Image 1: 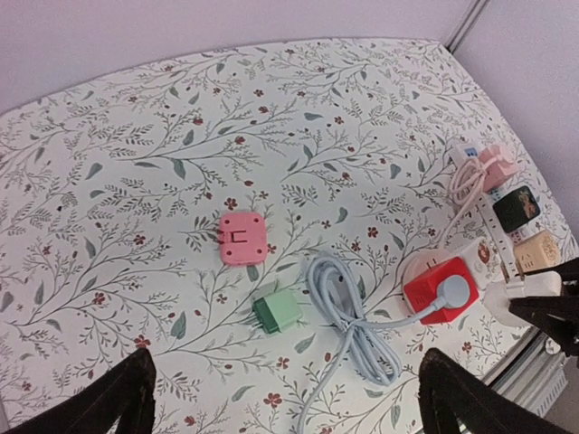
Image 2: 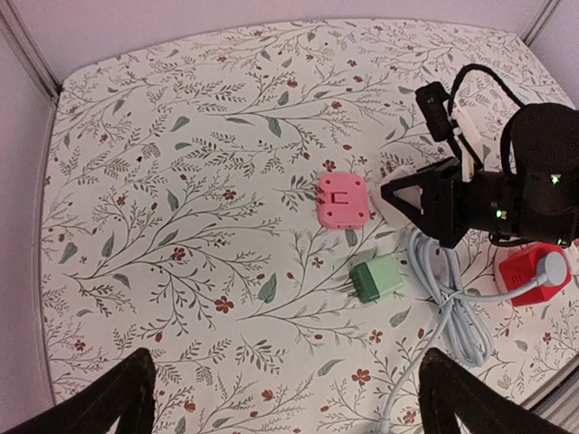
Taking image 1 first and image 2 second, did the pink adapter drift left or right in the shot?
right

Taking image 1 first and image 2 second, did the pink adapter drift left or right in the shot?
right

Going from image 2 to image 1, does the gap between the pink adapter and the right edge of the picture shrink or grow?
grow

